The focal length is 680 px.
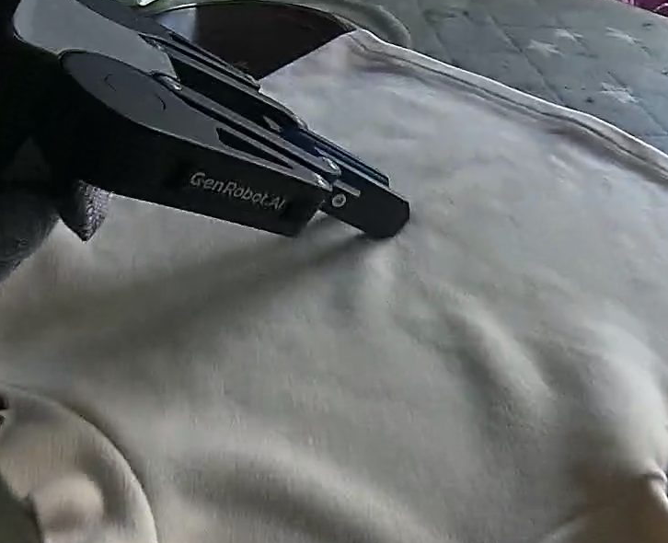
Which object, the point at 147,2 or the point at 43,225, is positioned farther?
the point at 147,2

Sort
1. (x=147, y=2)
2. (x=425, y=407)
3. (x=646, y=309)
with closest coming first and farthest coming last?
1. (x=425, y=407)
2. (x=646, y=309)
3. (x=147, y=2)

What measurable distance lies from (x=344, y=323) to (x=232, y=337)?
0.04 m

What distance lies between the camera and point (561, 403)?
0.19 meters

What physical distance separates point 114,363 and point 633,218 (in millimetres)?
215

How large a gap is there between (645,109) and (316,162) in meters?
0.25

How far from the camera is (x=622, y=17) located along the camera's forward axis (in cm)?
51.6

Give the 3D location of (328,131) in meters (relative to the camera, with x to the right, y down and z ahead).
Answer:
(-0.004, -0.069, 0.329)

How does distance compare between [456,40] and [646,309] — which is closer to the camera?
[646,309]

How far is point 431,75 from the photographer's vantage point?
0.38m

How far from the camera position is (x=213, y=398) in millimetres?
206

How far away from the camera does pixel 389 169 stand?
300 millimetres

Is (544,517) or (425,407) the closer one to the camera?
(544,517)

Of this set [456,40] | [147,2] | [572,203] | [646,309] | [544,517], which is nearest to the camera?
[544,517]

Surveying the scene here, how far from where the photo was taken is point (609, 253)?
10.04 inches

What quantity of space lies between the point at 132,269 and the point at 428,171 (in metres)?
0.13

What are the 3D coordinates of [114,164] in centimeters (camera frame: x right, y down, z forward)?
(-5.8, -3.0, 17.2)

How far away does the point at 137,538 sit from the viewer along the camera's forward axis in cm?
16.0

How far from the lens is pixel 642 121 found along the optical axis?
0.36 metres

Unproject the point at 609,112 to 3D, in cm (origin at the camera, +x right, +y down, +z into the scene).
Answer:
(15.5, -9.8, 36.8)

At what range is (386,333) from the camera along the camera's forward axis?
0.23 m

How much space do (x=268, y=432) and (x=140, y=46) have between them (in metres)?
0.13

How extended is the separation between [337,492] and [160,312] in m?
0.10
